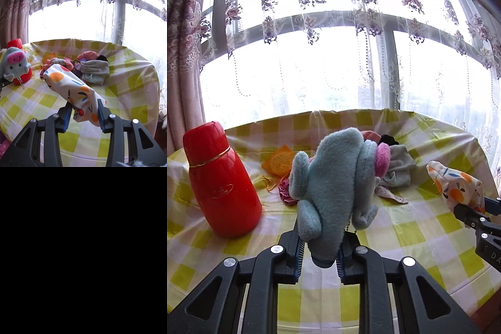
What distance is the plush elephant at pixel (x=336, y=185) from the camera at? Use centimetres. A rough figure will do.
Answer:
8cm
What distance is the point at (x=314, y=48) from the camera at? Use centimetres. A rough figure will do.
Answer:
45cm
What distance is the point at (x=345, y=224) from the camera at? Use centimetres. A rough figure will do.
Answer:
8cm
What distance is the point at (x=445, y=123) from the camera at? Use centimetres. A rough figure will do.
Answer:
38cm
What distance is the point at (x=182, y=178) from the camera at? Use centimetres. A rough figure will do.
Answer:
28cm
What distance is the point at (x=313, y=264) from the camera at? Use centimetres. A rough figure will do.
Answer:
22cm
